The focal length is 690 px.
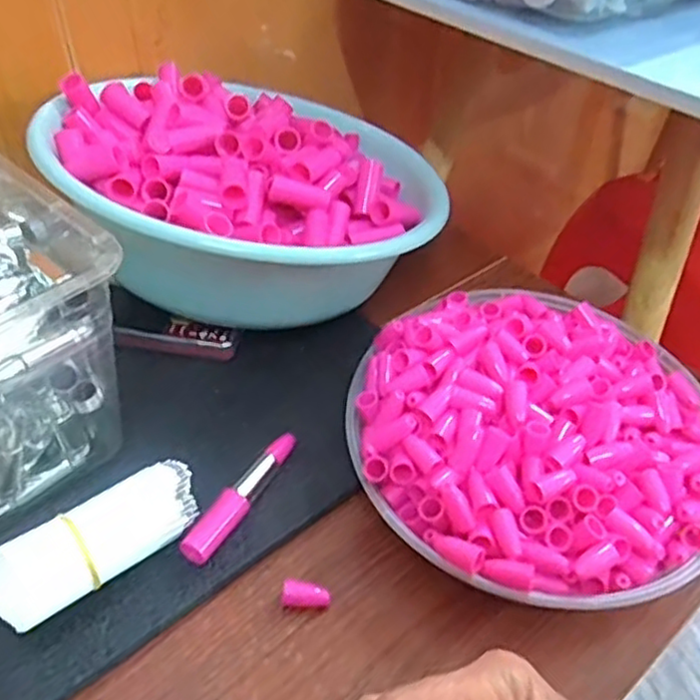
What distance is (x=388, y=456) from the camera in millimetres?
393

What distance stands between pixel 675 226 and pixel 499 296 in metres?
0.192

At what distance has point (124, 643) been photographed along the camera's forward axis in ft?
1.167

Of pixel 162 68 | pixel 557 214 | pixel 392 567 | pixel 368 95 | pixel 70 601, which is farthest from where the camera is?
pixel 557 214

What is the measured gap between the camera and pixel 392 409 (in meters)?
0.407

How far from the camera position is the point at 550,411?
1.348 ft

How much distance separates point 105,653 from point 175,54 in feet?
1.610

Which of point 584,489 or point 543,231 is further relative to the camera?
point 543,231

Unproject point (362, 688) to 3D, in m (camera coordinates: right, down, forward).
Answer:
(0.006, 0.171, 0.350)

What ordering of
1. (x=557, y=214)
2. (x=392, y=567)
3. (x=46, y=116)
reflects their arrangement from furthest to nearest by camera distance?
(x=557, y=214) → (x=46, y=116) → (x=392, y=567)

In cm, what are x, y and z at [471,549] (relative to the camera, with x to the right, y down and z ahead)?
(6.2, 10.3, 35.6)

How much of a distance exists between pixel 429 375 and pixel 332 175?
0.177 m

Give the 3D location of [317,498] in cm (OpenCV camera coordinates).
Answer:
(-2.0, 9.1, 42.4)

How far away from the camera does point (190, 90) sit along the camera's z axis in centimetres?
54.6

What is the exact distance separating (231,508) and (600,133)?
1110 mm

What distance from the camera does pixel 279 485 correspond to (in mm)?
428

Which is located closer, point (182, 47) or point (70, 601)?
point (70, 601)

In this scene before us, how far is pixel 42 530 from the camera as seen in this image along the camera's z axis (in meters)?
0.352

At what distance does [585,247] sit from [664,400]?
0.434 meters

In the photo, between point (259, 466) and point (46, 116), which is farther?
point (46, 116)

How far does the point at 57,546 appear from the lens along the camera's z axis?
1.154 ft

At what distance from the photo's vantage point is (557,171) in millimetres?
1500

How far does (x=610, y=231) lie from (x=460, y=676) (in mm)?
667
